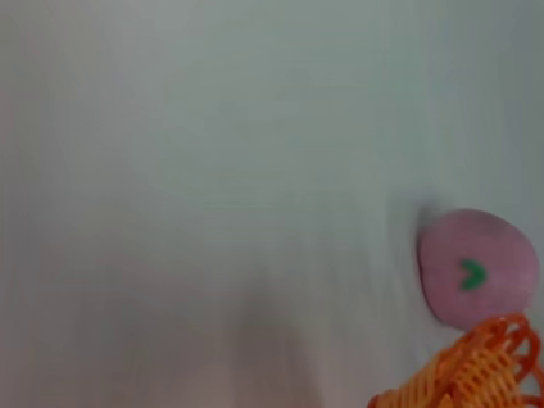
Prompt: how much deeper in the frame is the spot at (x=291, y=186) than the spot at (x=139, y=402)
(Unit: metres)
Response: 0.088

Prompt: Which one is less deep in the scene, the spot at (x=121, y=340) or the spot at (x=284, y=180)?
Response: spot at (x=121, y=340)

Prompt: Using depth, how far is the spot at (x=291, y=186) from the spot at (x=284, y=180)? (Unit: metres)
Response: 0.005

